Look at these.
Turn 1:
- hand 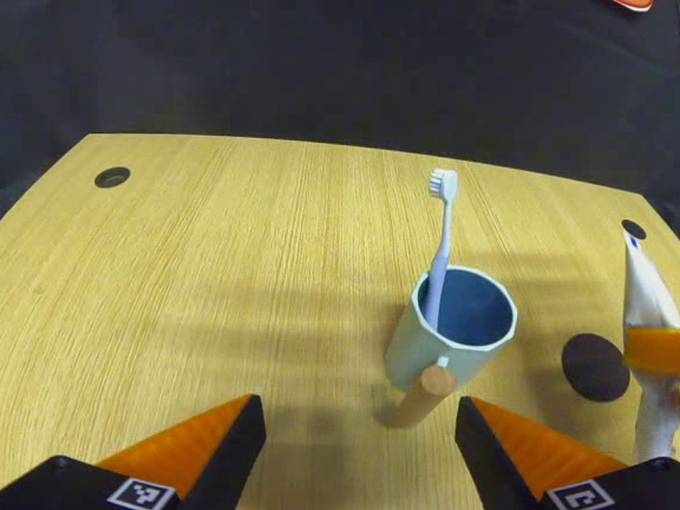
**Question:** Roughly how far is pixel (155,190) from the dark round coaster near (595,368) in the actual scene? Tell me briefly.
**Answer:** About 23.3 inches apart.

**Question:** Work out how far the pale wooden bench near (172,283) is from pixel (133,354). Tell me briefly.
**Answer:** I get 3.7 inches.

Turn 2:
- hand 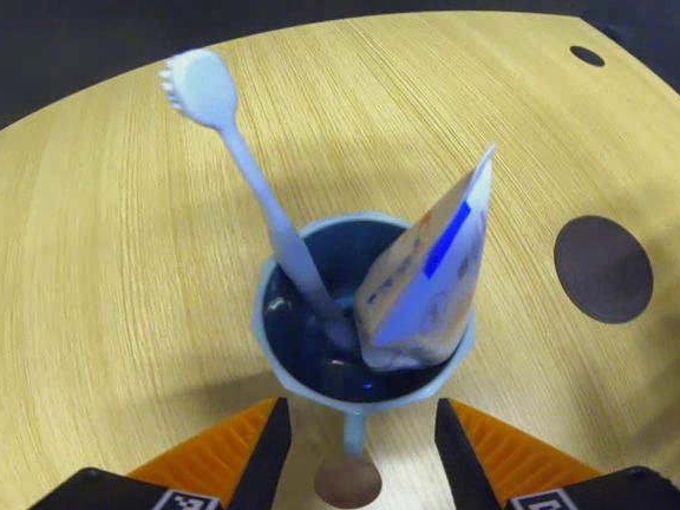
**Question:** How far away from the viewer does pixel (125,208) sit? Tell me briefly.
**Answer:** 9.7 inches.

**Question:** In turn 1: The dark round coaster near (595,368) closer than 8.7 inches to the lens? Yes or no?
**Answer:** No.

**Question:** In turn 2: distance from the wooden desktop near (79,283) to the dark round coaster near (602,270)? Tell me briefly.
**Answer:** I get 15.0 inches.

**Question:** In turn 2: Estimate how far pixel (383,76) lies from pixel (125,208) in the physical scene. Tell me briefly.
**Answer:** Roughly 10.1 inches in a straight line.

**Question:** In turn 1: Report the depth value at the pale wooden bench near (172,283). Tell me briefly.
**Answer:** Approximately 13.9 inches.

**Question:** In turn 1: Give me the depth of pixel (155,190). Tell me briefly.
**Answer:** 17.7 inches from the camera.

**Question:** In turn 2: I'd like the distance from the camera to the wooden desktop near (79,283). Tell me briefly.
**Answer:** 8.6 inches from the camera.

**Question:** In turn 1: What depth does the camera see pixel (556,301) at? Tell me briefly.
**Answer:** It's 15.3 inches away.

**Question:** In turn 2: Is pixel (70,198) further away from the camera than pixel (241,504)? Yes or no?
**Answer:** Yes.

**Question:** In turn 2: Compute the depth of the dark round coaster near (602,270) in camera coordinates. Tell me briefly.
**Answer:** 9.1 inches or so.

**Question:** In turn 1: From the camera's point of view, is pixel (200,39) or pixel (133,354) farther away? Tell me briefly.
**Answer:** Pixel (200,39) is the more distant one.

